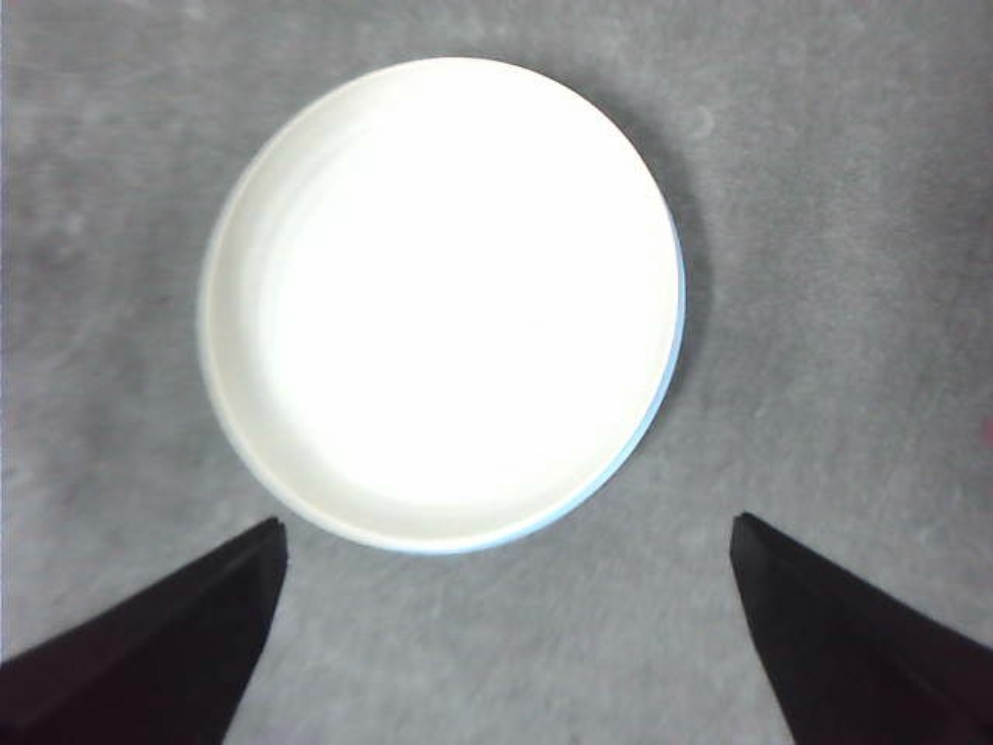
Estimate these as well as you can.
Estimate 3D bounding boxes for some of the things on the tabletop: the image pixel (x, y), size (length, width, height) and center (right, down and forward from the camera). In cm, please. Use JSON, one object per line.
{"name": "white round plate", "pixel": [441, 306], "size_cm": [21.6, 20.7, 2.6], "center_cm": [-3.0, -3.1, 31.2]}

